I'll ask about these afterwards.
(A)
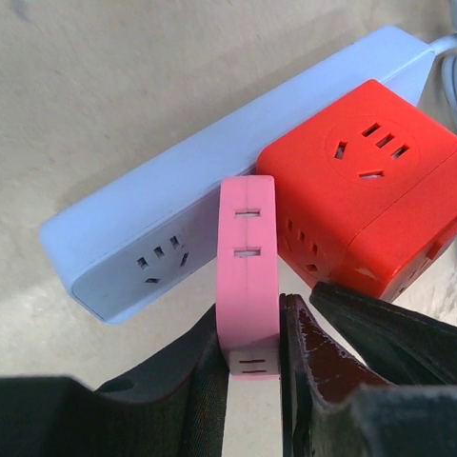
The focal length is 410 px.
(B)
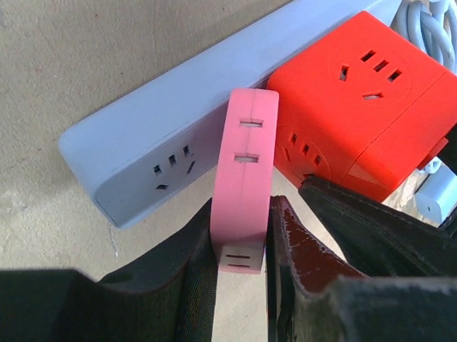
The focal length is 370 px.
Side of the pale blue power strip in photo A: left.
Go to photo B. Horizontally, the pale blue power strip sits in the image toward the left.
